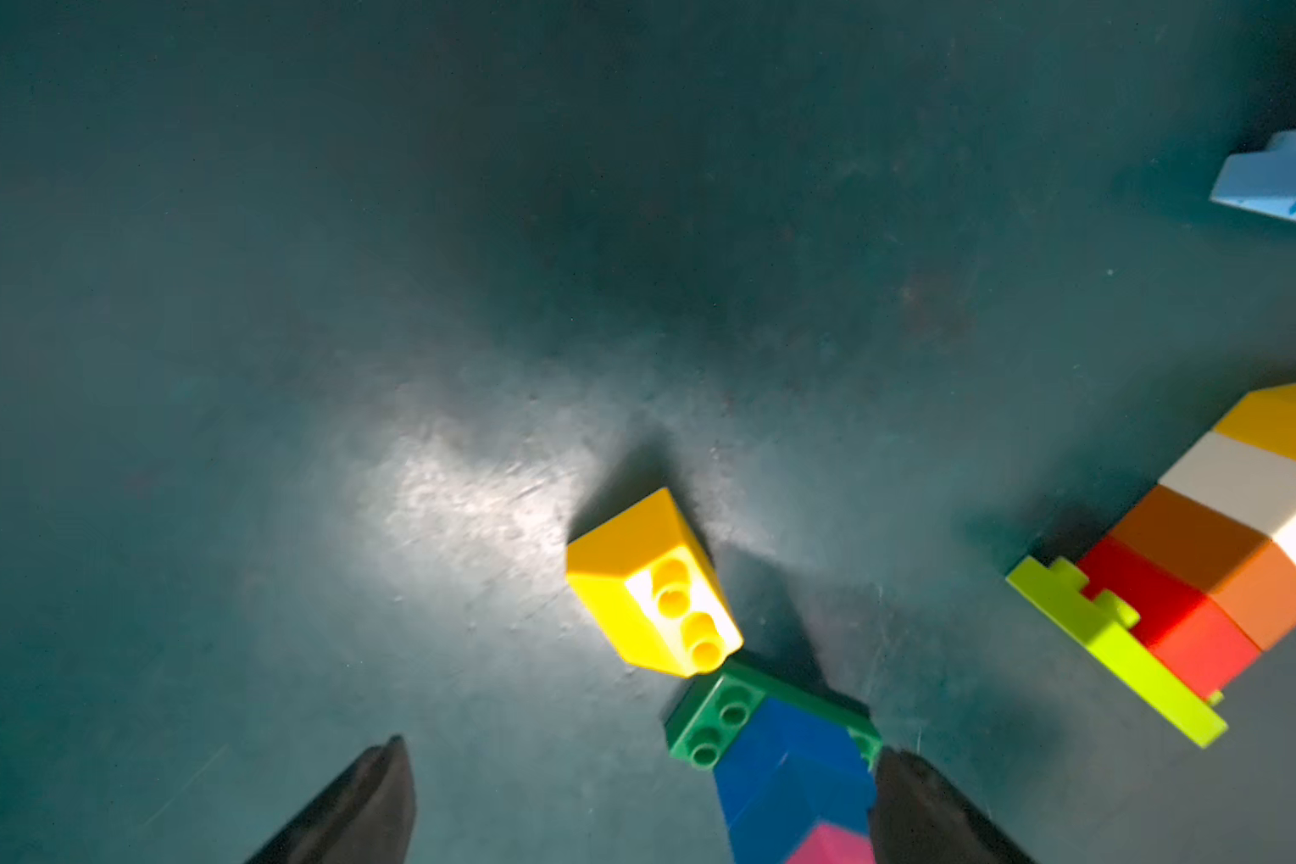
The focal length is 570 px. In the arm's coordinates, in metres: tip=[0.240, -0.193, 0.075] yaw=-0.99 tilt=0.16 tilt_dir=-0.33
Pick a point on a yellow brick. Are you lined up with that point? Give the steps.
Yellow brick: at (644, 582)
Going straight down, the gripper lands at: (623, 625)
Gap right in the image ~ 0.005 m
Gap up in the image ~ 0.013 m
Image right, in the arm's axes = (cos(yaw), sin(yaw)) = (cos(-0.99), sin(-0.99)) = (0.549, -0.836)
Image up, in the arm's axes = (-sin(yaw), cos(yaw)) = (0.836, 0.549)
Move = gap right * image right + gap up * image up = 0.005 * (0.549, -0.836) + 0.013 * (0.836, 0.549) = (0.014, 0.003) m
Goal = tip + move = (0.240, -0.193) + (0.014, 0.003) = (0.254, -0.190) m
Distance to move = sqrt(0.014**2 + 0.003**2) = 0.014 m
Lined up (within 0.02 m)? 0.014 < 0.02, so yes
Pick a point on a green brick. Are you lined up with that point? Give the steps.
Green brick: at (723, 696)
Going straight down, the gripper lands at: (623, 625)
Gap right in the image ~ 0.029 m
Gap up in the image ~ -0.036 m
Image right, in the arm's axes = (cos(yaw), sin(yaw)) = (cos(-0.99), sin(-0.99)) = (0.549, -0.836)
Image up, in the arm's axes = (-sin(yaw), cos(yaw)) = (0.836, 0.549)
Move = gap right * image right + gap up * image up = 0.029 * (0.549, -0.836) + (-0.036) * (0.836, 0.549) = (-0.014, -0.044) m
Goal = tip + move = (0.240, -0.193) + (-0.014, -0.044) = (0.226, -0.237) m
Distance to move = sqrt((-0.014)**2 + (-0.044)**2) = 0.046 m
Lined up (within 0.02 m)? 0.046 >= 0.02, so no
